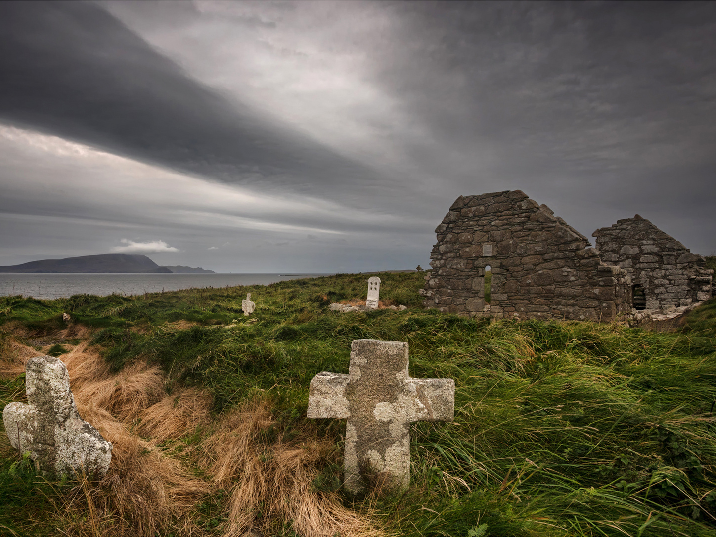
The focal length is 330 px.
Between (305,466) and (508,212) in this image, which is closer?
(305,466)

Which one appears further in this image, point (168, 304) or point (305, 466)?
point (168, 304)

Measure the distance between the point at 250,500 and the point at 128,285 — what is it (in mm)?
74970

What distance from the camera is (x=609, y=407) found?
2872mm

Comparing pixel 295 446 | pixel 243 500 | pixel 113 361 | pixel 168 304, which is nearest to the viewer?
pixel 243 500

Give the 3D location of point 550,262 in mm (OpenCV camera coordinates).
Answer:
(5456, -148, 9693)

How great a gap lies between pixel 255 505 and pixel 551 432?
2391mm

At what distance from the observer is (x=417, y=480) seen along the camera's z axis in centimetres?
250

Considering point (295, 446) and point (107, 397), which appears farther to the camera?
point (107, 397)

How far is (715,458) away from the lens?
2.27 m

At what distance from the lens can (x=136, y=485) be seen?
2.36 m

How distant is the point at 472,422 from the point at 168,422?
313 cm

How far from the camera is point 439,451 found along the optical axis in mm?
2679

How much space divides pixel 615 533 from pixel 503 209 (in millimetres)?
9405

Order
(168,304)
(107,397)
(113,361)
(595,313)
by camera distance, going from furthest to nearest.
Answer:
(168,304) → (595,313) → (113,361) → (107,397)

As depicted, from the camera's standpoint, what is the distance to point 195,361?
455 cm

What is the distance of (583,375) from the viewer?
136 inches

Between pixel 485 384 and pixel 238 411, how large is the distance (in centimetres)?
260

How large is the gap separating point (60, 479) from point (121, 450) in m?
0.39

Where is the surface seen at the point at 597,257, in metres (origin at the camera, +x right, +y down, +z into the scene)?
(6.31, -0.28, 9.04)

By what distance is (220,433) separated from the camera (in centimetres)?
320

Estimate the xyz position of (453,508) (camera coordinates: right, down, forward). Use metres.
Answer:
(0.58, 1.50, 2.07)

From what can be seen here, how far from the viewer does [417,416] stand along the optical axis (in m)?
2.55
